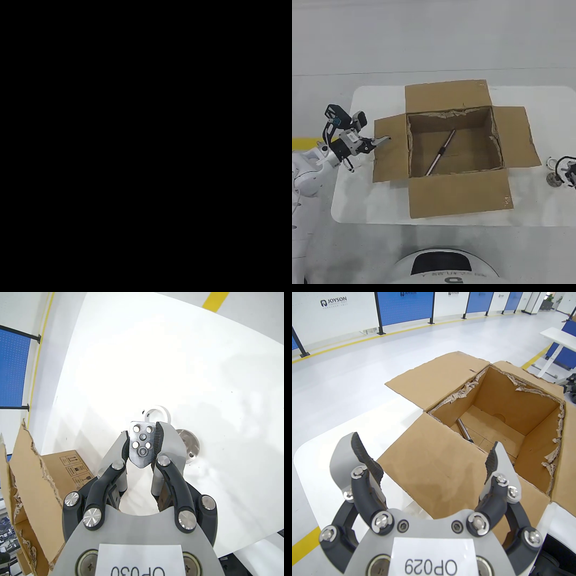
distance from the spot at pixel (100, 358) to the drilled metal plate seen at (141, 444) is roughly 288 mm
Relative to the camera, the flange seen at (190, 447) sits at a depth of 196 mm.
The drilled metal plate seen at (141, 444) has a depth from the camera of 113 mm.
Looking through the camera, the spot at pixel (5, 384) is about 2119 mm away.
